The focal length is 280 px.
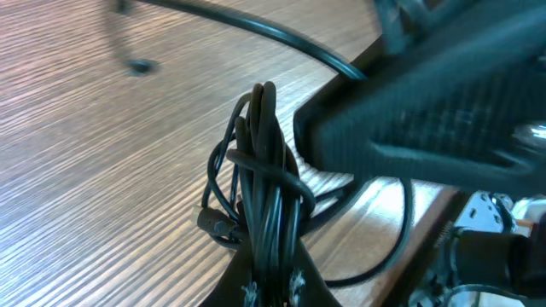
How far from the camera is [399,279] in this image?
309 mm

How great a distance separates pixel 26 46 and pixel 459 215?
1.506 feet

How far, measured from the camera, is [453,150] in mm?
77

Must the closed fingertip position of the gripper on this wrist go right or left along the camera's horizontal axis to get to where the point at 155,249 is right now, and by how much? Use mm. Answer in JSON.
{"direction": "left", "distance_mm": 91}

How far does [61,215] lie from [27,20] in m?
0.15

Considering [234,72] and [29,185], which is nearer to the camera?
[29,185]

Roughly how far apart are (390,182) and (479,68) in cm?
28.8

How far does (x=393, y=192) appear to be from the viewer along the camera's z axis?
33.1 cm

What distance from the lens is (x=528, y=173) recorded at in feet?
0.27

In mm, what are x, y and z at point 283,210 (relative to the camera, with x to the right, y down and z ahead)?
(3, 18, 87)

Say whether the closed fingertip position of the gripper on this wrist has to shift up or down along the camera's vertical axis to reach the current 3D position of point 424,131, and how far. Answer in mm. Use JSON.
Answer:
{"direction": "up", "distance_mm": 40}

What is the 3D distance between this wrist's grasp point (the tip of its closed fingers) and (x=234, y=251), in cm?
15.6

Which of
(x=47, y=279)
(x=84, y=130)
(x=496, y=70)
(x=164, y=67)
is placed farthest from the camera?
(x=164, y=67)

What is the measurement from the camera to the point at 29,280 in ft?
0.59

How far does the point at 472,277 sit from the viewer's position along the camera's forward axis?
0.29 m

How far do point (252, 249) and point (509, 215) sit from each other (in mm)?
452

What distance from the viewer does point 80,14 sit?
0.22 m

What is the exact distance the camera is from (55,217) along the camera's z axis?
192mm

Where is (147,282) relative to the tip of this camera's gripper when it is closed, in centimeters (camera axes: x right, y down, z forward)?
(-9.5, 6.4, 11.3)

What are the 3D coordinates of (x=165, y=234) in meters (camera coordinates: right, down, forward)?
(-0.086, 0.063, 0.219)

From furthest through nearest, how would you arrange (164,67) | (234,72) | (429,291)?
(429,291), (234,72), (164,67)

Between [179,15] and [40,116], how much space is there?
0.14 metres

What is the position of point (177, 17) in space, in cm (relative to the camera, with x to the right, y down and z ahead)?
(-9.0, -12.7, 25.5)

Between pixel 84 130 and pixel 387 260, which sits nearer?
pixel 84 130

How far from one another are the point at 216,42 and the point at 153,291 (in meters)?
0.22

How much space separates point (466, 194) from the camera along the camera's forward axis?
1.183 ft

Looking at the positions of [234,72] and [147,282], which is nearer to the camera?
[147,282]
